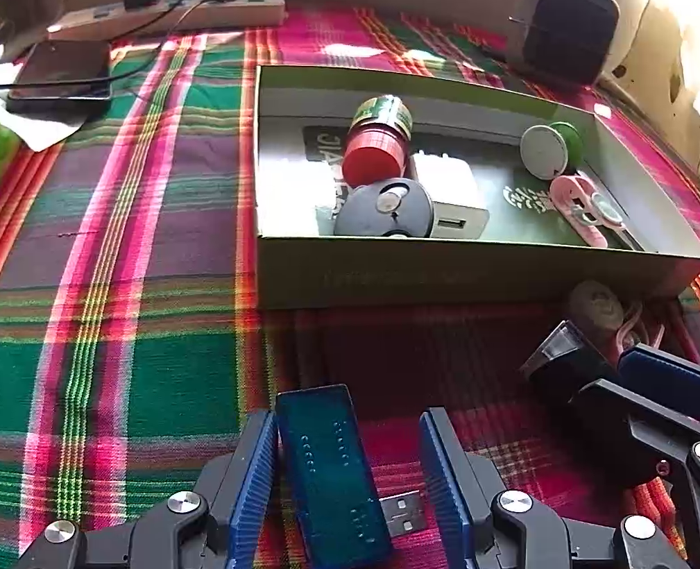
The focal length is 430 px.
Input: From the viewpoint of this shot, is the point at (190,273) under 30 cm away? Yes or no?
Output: Yes.
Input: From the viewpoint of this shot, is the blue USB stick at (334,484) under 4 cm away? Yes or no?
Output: No.
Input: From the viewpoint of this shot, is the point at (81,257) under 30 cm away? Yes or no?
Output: Yes.
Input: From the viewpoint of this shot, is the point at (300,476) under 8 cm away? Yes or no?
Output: No.
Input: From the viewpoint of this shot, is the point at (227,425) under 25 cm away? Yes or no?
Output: Yes.
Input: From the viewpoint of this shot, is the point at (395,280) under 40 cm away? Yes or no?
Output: Yes.
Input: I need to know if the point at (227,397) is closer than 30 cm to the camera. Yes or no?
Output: Yes.
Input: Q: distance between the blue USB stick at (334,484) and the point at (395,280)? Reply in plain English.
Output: distance from the blue USB stick at (334,484) to the point at (395,280) is roughly 7.3 cm
